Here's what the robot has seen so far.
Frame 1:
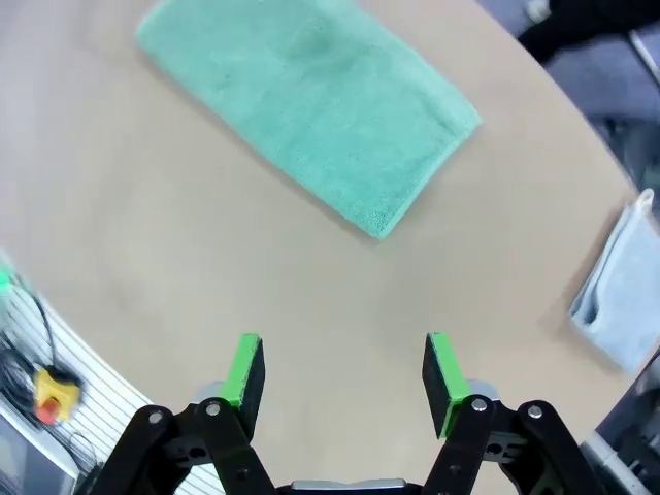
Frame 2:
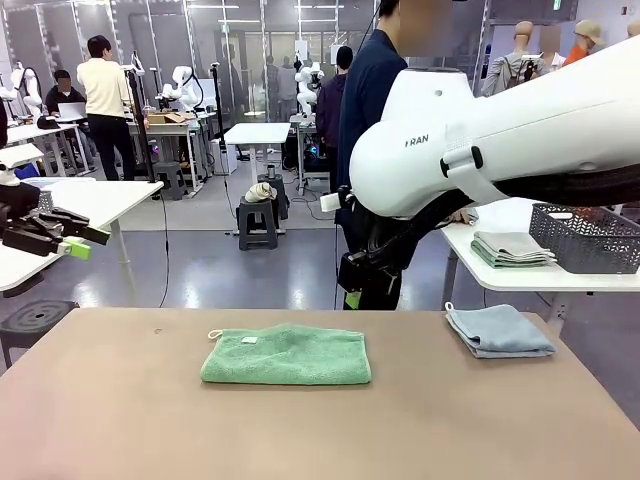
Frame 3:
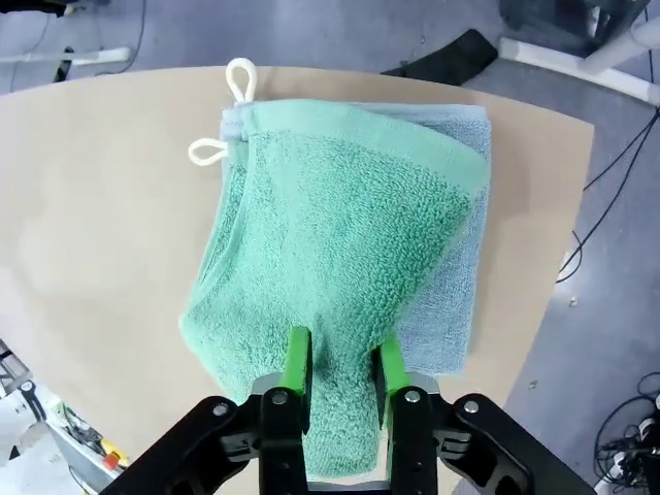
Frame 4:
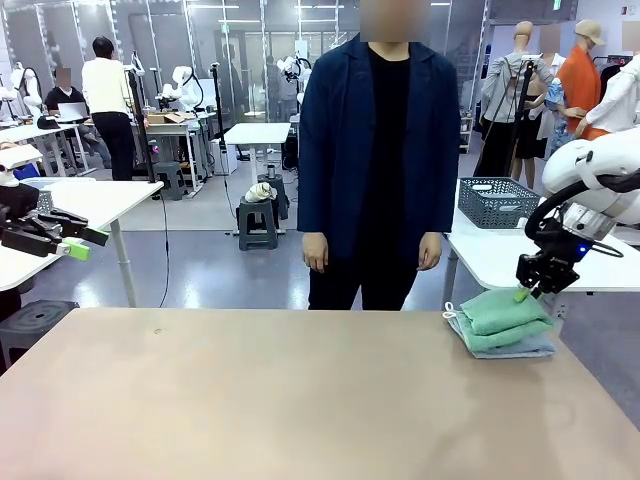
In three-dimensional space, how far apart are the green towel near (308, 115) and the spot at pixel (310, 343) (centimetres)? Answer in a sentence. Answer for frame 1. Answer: The segment joining the green towel near (308, 115) and the spot at pixel (310, 343) has a length of 23.2 cm.
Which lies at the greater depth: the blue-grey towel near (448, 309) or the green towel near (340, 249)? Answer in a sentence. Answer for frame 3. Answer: Of the pair the blue-grey towel near (448, 309) and the green towel near (340, 249), the one farther out is the blue-grey towel.
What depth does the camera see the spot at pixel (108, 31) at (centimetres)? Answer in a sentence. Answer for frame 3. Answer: The spot at pixel (108, 31) sits 133.7 cm from the camera.
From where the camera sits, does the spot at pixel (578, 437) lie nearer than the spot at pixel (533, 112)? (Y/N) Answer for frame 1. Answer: N.
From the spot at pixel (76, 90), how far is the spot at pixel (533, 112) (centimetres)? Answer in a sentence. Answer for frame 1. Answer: Taking depth into account, the spot at pixel (76, 90) and the spot at pixel (533, 112) are 51.6 cm apart.
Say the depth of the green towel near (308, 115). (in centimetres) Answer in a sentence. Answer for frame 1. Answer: By my estimate, the green towel near (308, 115) is 34.4 cm from the camera.
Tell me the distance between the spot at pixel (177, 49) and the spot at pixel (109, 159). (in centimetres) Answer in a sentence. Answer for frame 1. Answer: Going straight from the spot at pixel (177, 49) to the spot at pixel (109, 159) covers 13.9 cm.
